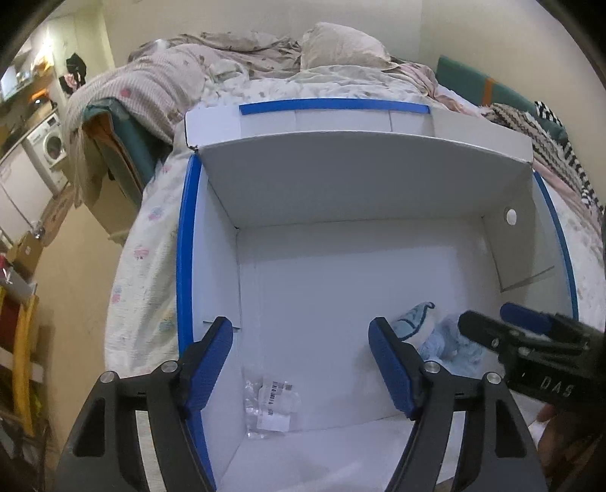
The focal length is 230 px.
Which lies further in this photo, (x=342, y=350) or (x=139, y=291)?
(x=139, y=291)

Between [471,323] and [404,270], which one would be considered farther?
[404,270]

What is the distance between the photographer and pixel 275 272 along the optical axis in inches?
9.28

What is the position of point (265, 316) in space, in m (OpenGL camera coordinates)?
(-0.034, -0.058, -0.222)

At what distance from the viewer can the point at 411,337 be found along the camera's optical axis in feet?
0.572

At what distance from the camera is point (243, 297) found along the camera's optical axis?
0.228 metres

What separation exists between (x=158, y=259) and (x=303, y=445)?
0.901ft

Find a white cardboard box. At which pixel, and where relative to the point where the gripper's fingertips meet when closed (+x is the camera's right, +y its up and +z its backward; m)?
[341,197], offset (0.038, 0.090, -0.079)

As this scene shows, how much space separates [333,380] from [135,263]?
0.286 meters

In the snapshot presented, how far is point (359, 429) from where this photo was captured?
173mm

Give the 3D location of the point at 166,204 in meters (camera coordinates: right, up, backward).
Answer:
(-0.214, 0.085, -0.322)

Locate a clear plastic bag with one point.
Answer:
[271, 403]

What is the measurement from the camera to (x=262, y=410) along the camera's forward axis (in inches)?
7.12

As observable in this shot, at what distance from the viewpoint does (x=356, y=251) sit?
242 mm

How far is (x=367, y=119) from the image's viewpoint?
33.0cm

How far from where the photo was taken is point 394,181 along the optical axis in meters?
0.189

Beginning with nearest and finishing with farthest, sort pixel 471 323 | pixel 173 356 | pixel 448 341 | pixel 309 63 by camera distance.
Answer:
pixel 471 323 < pixel 448 341 < pixel 173 356 < pixel 309 63

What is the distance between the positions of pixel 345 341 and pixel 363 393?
0.057m

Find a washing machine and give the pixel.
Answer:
[51, 146]

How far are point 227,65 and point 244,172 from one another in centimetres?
93.4

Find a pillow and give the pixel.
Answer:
(341, 49)
